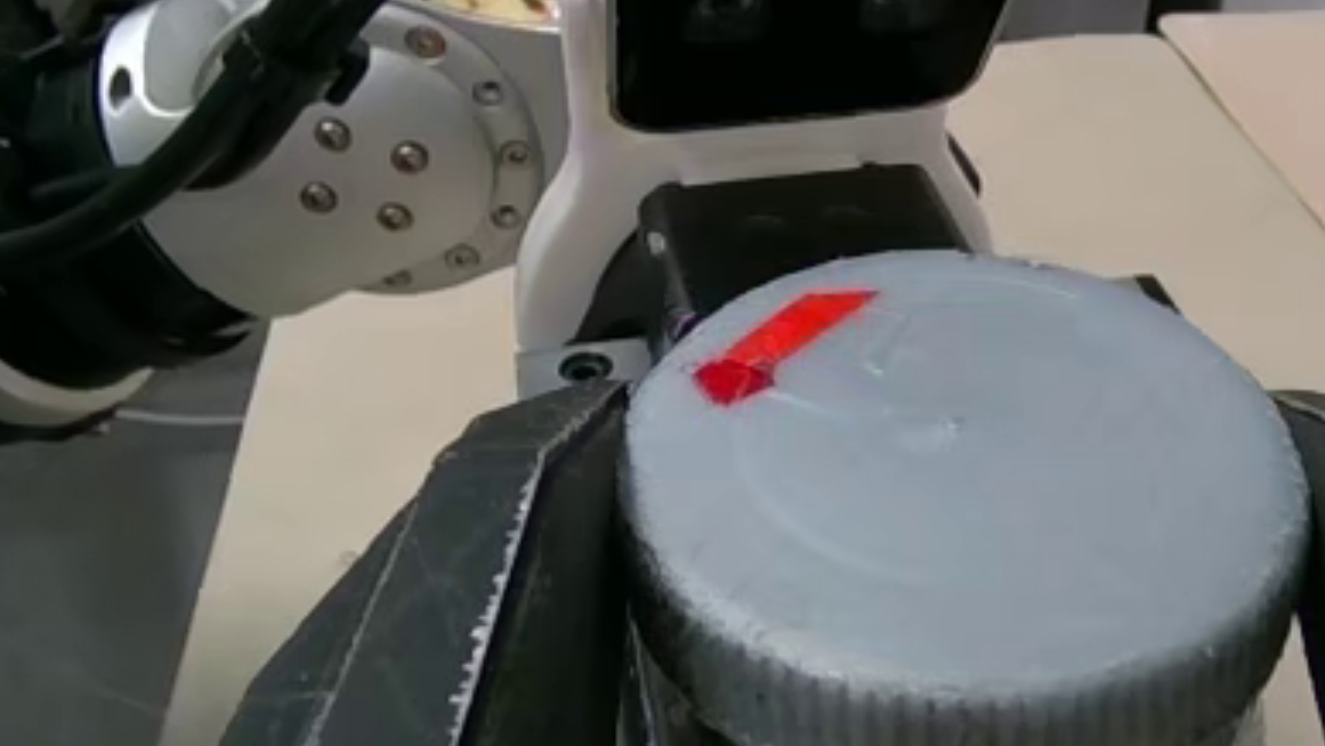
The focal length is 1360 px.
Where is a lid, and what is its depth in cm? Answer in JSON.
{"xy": [967, 511], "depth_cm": 8.9}
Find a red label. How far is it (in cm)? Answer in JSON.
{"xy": [737, 374], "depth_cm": 10.1}
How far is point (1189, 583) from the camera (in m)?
0.083
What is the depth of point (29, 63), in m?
0.236
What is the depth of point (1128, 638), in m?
0.080
